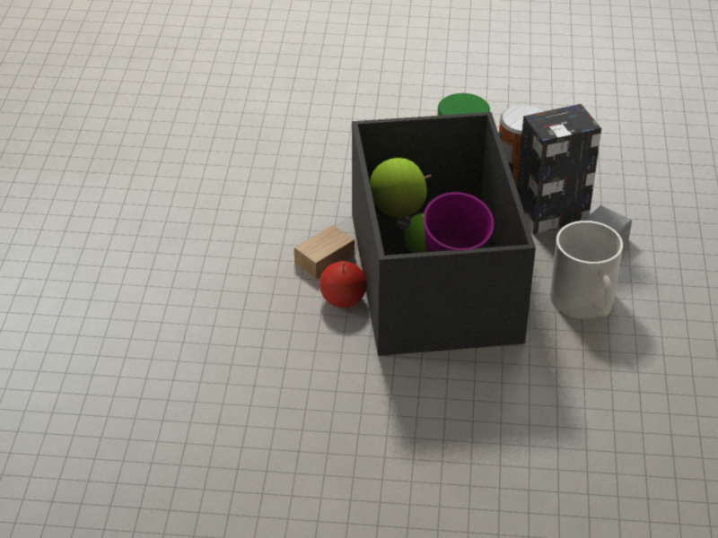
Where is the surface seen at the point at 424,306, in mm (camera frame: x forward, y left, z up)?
(1882, -84, -48)

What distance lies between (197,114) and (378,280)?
63.1cm

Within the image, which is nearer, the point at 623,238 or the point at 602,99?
the point at 623,238

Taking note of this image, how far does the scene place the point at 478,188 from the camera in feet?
7.030

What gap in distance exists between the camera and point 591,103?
93.48 inches

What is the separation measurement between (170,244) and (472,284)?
0.485 meters

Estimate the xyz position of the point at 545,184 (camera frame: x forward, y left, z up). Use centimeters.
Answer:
(206.5, -26.5, 12.1)

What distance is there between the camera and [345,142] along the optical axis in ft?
7.520

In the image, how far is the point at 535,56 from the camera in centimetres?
247.8

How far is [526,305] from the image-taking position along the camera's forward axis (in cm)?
190.3

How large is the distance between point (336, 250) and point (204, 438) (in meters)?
0.367

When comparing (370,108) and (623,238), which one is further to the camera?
(370,108)

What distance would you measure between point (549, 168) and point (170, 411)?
63.5 centimetres

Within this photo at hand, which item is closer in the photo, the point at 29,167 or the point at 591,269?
the point at 591,269

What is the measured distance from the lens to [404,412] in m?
1.856

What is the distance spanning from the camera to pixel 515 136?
7.007 feet

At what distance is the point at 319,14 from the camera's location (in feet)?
8.457
